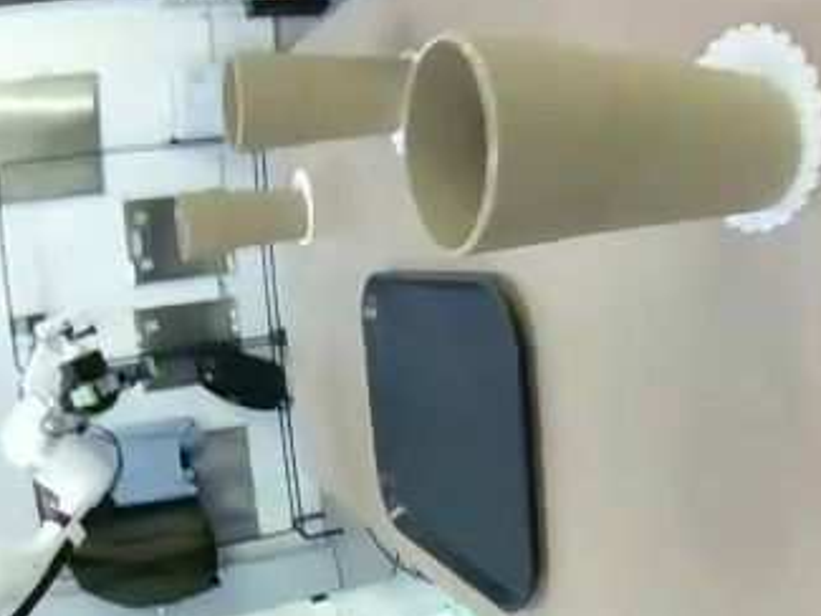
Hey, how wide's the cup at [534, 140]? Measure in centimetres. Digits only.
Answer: 7.0
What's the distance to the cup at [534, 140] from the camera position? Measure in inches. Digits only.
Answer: 12.2
